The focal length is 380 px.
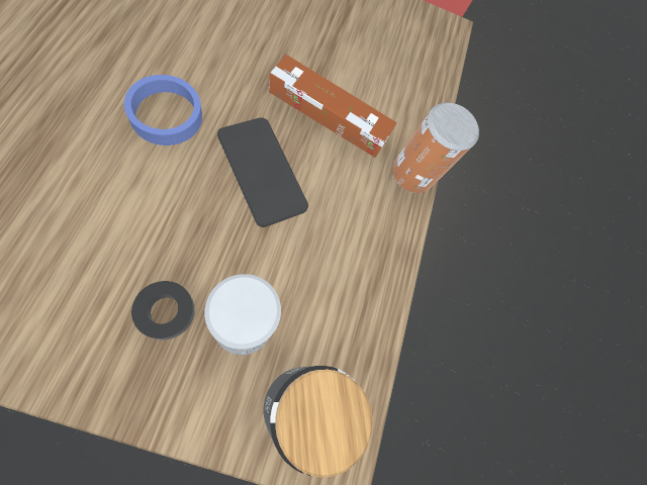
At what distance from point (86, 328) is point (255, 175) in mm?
262

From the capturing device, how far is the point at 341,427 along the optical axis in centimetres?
30.4

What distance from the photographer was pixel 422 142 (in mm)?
464

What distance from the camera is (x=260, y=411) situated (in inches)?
16.59

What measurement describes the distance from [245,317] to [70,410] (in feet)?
0.731

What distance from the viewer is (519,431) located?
1250mm

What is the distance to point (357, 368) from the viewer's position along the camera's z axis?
45.7 centimetres

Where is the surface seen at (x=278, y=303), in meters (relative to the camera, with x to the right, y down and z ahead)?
(-0.040, 0.055, 0.343)

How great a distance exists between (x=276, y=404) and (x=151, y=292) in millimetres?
199

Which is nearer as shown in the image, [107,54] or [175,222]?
[175,222]

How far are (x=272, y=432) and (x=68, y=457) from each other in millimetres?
1009

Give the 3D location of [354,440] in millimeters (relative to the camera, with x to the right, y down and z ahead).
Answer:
(24, 157, 303)

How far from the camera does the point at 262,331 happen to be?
0.331m

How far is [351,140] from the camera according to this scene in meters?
0.553

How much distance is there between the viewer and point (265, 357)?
44.0cm

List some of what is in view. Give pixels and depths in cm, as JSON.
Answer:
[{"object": "jar", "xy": [318, 419], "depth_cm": 30.3}, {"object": "can", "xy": [435, 147], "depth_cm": 45.0}, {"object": "box", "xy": [330, 105], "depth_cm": 52.4}]

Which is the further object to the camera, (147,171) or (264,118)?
(264,118)
